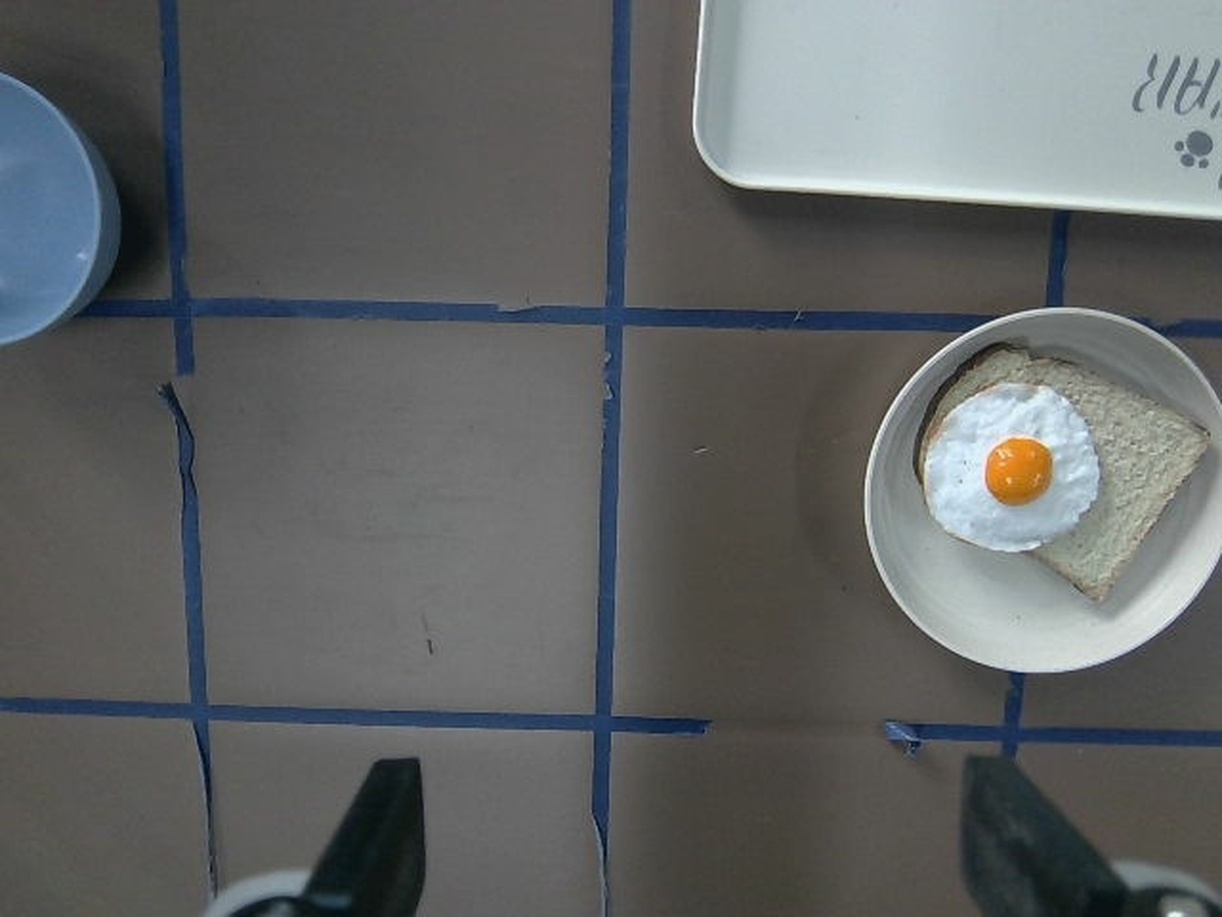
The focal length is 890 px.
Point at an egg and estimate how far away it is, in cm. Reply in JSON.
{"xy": [1012, 463], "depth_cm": 46.5}
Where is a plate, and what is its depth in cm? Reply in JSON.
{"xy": [999, 610], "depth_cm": 50.6}
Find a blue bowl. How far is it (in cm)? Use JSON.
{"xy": [58, 186], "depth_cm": 47.0}
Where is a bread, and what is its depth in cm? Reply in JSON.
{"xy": [1148, 447], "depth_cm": 47.5}
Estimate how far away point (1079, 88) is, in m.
0.468
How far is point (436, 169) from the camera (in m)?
0.480
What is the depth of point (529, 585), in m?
0.514
